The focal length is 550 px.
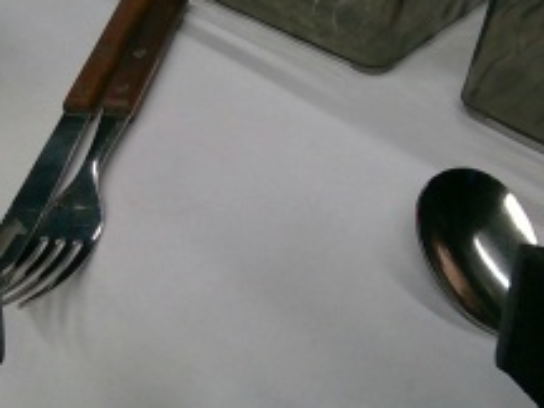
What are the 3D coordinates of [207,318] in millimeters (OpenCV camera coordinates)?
(-19, 34, 162)

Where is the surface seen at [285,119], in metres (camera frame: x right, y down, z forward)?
(0.005, -0.034, 0.223)

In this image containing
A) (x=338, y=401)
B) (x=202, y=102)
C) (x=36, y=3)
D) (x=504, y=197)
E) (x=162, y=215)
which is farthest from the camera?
(x=36, y=3)

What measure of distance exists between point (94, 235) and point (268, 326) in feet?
0.222

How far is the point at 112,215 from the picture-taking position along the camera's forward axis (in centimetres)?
19.1

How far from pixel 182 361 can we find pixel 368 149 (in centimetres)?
10.6

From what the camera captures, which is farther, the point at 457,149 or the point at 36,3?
the point at 36,3

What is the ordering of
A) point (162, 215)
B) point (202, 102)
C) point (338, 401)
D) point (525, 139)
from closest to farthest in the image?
point (338, 401) < point (162, 215) < point (525, 139) < point (202, 102)

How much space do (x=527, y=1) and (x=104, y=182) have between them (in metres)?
0.153

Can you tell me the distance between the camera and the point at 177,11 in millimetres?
268

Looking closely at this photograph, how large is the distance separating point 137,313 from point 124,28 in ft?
0.493

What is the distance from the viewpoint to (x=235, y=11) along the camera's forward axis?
0.283 meters

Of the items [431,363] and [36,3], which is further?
[36,3]

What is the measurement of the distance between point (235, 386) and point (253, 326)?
1.9cm

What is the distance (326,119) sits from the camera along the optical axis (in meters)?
0.223

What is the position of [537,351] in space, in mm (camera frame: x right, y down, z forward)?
(40, 23, 89)

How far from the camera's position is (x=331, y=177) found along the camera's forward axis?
0.201 m

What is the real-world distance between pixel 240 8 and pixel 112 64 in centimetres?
7.6

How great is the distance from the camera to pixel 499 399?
0.146 m

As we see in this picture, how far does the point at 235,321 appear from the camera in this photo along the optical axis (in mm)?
161

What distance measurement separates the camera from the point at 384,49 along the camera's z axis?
0.234 m

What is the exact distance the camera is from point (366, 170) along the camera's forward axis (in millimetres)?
203

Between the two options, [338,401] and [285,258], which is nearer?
[338,401]
